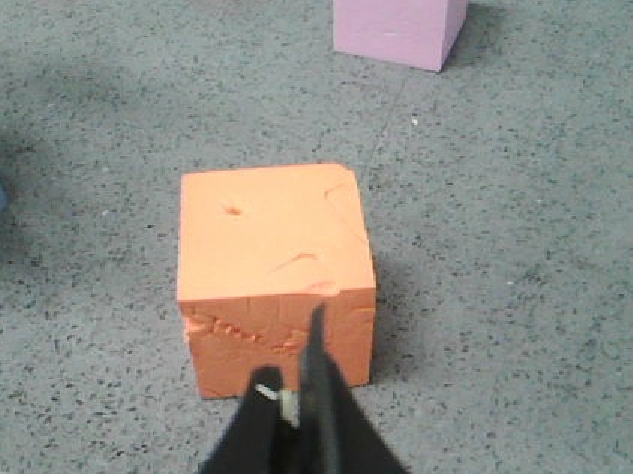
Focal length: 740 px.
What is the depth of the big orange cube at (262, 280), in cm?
23.3
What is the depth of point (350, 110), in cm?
38.7
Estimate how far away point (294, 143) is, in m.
0.37
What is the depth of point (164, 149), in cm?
37.1
